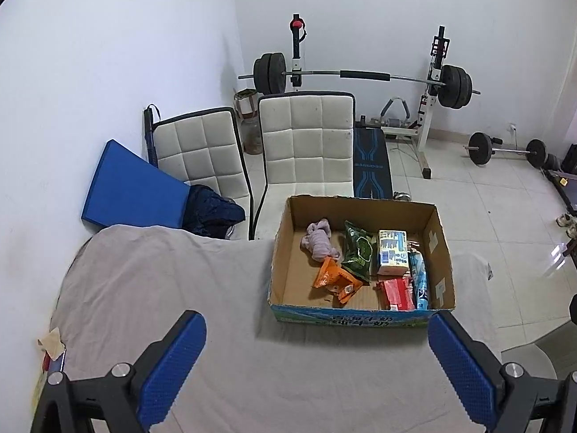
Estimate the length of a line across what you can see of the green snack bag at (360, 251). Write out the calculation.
Actual span ≈ 6.6 cm
Edge pixels: (344, 250), (372, 253)
Span in pixels = √((372 − 344)² + (253 − 250)²) = 28 px
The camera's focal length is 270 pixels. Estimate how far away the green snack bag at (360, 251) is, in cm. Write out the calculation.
Depth = focal length × actual span ÷ span in pixels = 270 × 6.6 ÷ 28 = 63.6 cm
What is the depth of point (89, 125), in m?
0.65
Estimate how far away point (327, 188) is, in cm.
129.2
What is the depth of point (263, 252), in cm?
66.2
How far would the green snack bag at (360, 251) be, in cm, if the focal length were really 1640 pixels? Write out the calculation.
Depth = focal length × actual span ÷ span in pixels = 1640 × 6.6 ÷ 28 = 386.6 cm
